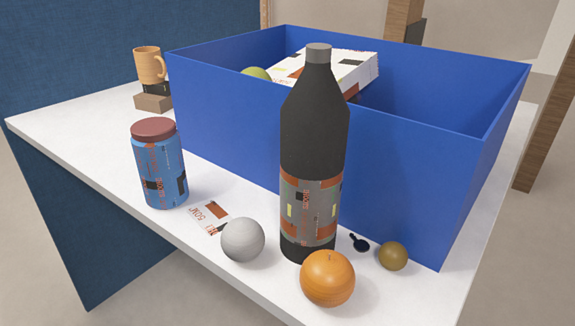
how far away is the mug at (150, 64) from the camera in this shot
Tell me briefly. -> Somewhere near 951 millimeters.
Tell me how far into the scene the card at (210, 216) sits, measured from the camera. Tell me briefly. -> Close to 617 millimeters.
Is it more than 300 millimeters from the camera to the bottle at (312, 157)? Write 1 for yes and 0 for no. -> 1
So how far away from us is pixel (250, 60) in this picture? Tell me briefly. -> Approximately 912 millimeters.
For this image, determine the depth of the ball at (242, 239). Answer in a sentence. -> That's 494 millimeters.
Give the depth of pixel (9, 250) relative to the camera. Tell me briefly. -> Somewhere near 1645 millimeters.
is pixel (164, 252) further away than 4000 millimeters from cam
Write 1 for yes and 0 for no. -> 0
